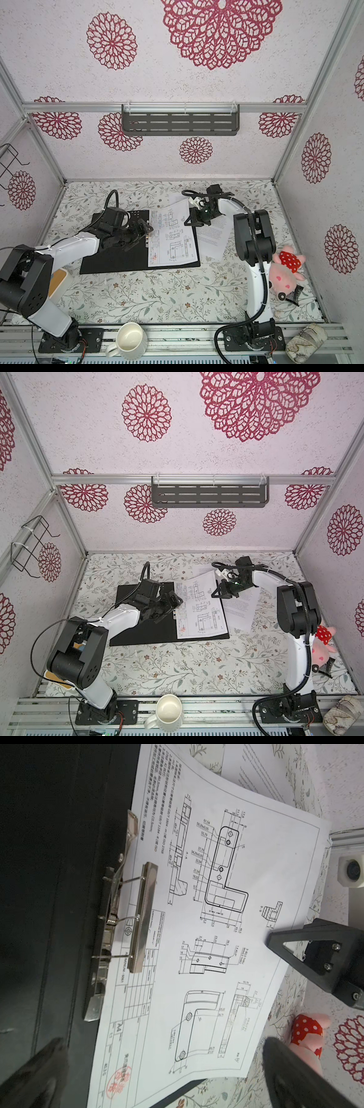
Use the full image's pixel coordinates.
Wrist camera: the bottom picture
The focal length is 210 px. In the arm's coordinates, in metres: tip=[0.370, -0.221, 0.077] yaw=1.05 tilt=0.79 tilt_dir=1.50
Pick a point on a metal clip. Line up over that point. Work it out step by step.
Metal clip: pixel (141, 916)
Going straight down, the gripper lands at: (96, 997)
Gap right in the image: about 0.024 m
Gap up in the image: about 0.052 m
Image right, in the arm's axes = (cos(yaw), sin(yaw)) = (cos(1.05), sin(1.05)) = (0.498, 0.867)
Image up, in the arm's axes = (-sin(yaw), cos(yaw)) = (-0.867, 0.498)
Move = gap right * image right + gap up * image up = 0.024 * (0.498, 0.867) + 0.052 * (-0.867, 0.498) = (-0.033, 0.047) m
New position = tip + move = (0.370, -0.221) + (-0.033, 0.047) = (0.337, -0.174) m
Length of the move = sqrt((-0.033)^2 + 0.047^2) = 0.057 m
Already lined up (within 0.02 m)? 0.057 >= 0.02, so no
